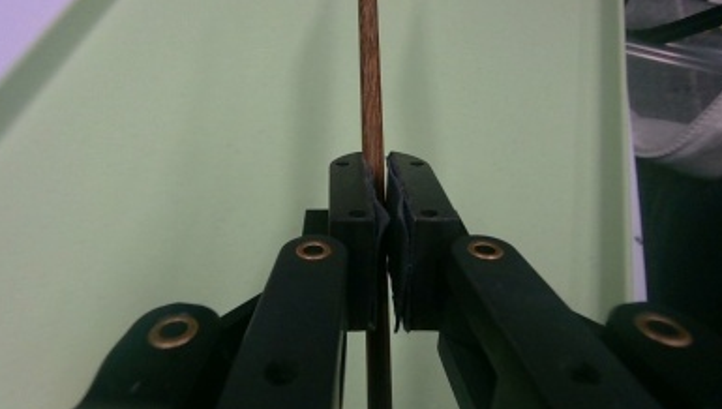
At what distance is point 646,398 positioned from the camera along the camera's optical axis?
0.159 feet

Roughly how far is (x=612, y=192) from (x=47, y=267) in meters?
0.234

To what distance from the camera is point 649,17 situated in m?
1.300

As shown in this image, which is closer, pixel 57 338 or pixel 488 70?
pixel 57 338

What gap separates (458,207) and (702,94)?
140.0 cm

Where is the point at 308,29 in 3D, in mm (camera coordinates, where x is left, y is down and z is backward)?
(28, -94, -218)

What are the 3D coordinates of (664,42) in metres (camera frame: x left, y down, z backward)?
(-0.925, -0.494, -1.256)

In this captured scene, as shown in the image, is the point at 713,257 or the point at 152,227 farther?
the point at 713,257

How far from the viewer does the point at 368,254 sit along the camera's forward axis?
0.276ft

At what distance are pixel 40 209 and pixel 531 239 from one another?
20.2cm

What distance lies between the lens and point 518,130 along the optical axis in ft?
0.646

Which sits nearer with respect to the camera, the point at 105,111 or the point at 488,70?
the point at 105,111

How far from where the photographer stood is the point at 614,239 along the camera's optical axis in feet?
0.562

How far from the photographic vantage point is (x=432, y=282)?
0.085 meters

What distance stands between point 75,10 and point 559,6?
0.870ft

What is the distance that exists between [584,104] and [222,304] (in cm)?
19.5

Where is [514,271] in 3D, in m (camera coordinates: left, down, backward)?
(-0.027, 0.012, -0.072)

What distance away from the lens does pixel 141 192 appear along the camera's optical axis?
0.167 m

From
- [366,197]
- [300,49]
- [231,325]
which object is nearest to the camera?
[231,325]

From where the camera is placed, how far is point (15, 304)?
5.65 inches

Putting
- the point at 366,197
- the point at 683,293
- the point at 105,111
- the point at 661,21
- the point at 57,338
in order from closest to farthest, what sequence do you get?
the point at 366,197
the point at 57,338
the point at 105,111
the point at 683,293
the point at 661,21

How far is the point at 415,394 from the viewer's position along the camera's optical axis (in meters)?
0.140

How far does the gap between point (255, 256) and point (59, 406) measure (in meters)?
0.079
